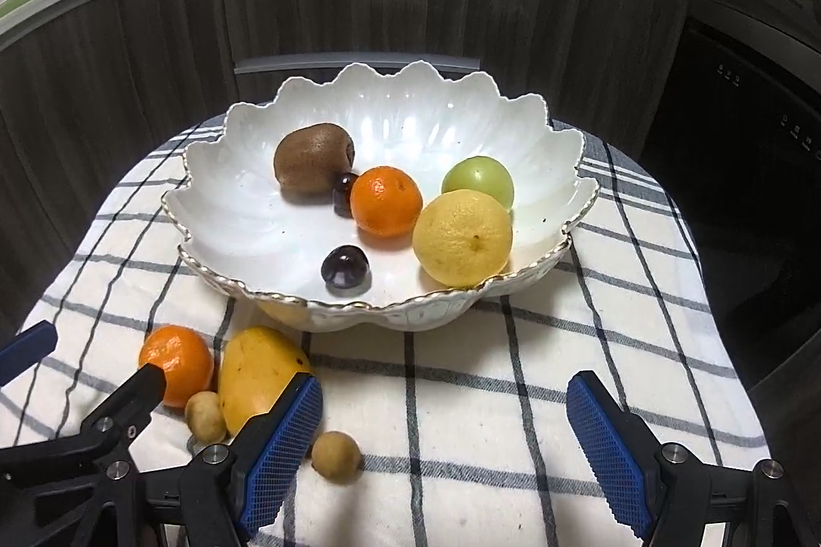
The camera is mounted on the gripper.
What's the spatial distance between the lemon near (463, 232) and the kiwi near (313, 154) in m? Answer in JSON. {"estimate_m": 0.134}
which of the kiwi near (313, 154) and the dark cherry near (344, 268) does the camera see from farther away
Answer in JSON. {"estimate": "kiwi"}
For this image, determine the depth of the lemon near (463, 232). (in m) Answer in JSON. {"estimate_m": 0.184}
